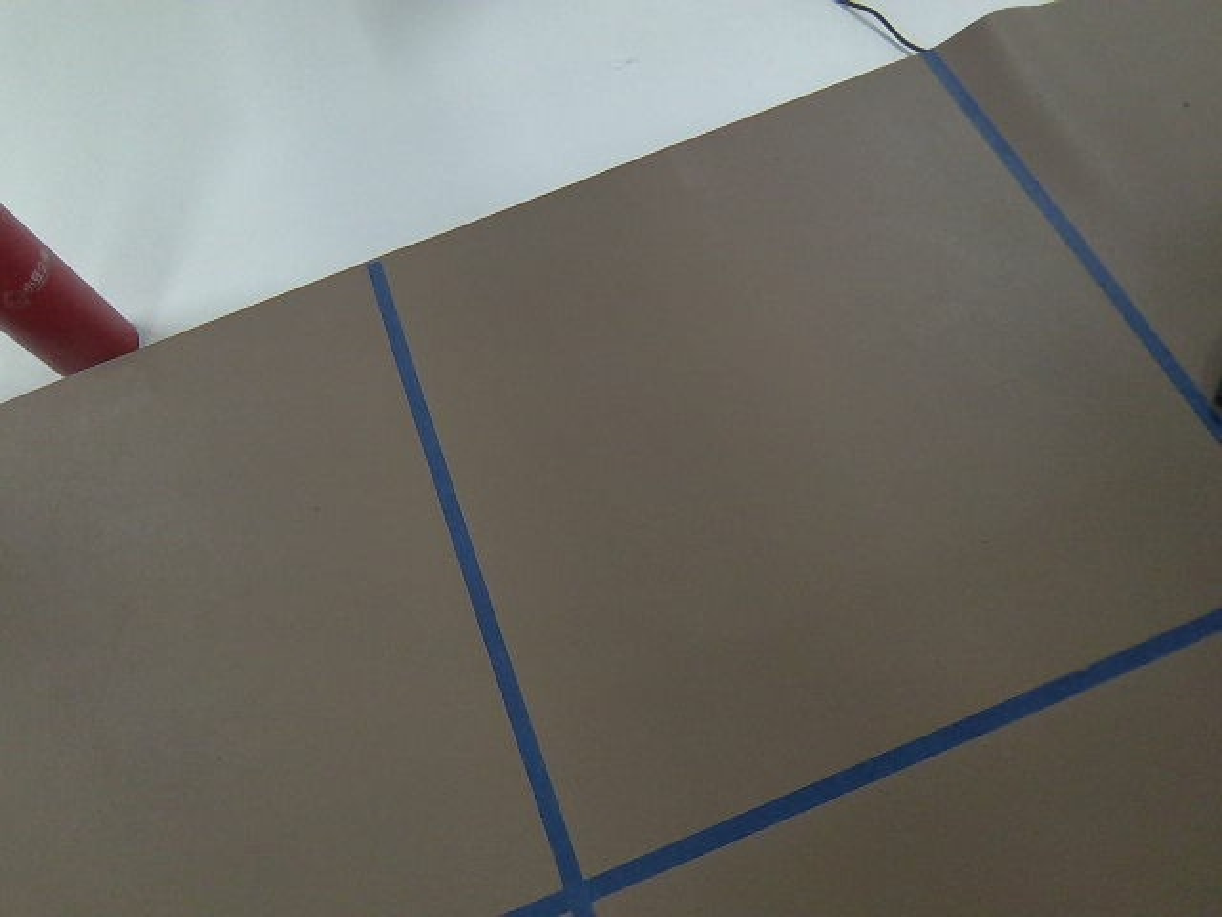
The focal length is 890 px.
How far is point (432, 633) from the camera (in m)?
0.481
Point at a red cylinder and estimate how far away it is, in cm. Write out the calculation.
Location: (52, 314)
Edge pixels: (14, 336), (74, 272)
Size in pixels = sqrt((74 - 14)**2 + (336 - 272)**2) = 88 px
Physical size ~ 6.0 cm
Distance from the camera = focal length * physical size / size in pixels = 890 * 6.0 / 88 = 60.7 cm
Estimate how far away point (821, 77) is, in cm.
74.0
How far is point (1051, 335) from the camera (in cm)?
51.0
